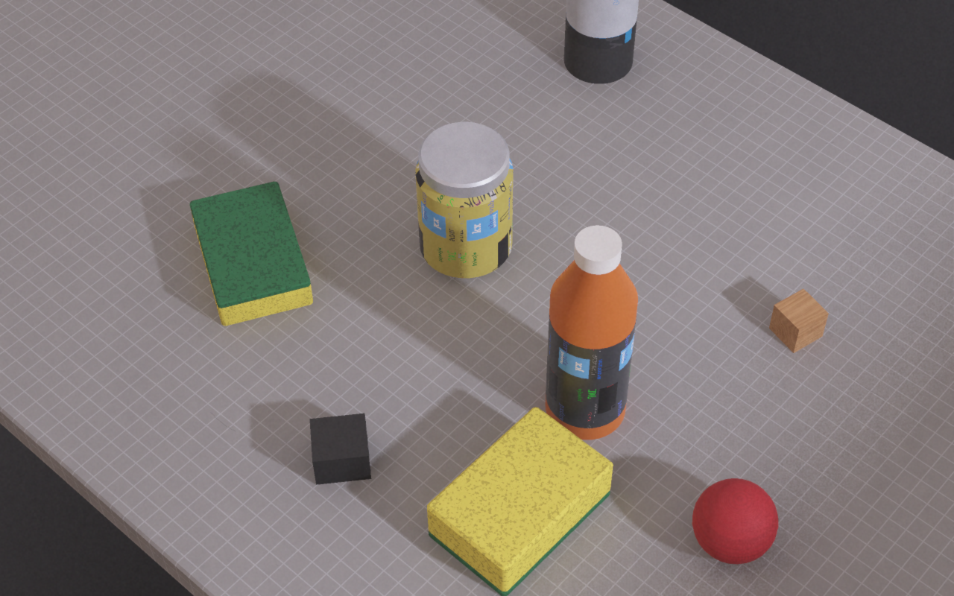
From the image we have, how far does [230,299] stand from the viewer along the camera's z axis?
46.10 inches

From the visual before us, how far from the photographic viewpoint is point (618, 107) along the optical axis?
4.373 ft

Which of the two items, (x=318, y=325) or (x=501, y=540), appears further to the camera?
(x=318, y=325)

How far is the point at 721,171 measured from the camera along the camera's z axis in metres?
1.29

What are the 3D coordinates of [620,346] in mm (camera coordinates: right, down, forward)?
(95, 32, 1047)

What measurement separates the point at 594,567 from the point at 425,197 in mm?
297

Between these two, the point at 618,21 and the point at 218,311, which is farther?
the point at 618,21

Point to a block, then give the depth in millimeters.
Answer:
(340, 448), 1086 millimeters

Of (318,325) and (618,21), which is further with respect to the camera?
(618,21)

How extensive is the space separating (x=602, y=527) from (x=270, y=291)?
1.000 feet

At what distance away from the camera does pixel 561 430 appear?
108.3 cm

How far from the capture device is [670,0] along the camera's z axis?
2.44 m

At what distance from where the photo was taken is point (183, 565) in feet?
3.49

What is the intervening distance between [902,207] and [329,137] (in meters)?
0.47

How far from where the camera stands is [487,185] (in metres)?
1.14

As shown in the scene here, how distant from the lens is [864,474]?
110.4 cm

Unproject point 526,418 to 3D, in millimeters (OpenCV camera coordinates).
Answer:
(34, 83, 1089)

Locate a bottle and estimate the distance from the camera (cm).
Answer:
[591,337], 103.0 cm

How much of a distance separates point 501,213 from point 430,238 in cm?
6.0
